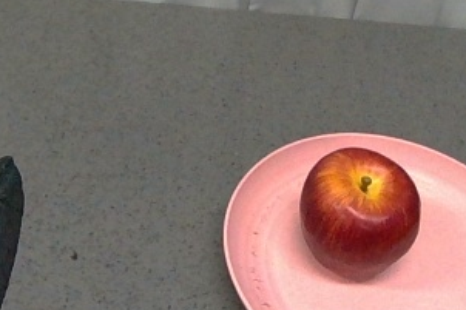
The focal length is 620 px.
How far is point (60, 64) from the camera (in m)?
0.636
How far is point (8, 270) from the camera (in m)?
0.093
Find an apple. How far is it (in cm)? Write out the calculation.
Pixel: (360, 198)
Edge pixels: (305, 181), (411, 245)
Apparent size = √((411 − 305)² + (245 − 181)²) = 124 px
Physical size ≈ 7.8 cm
Depth = focal length × physical size / apparent size = 620 × 7.8 / 124 = 39.0 cm
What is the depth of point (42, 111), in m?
0.568
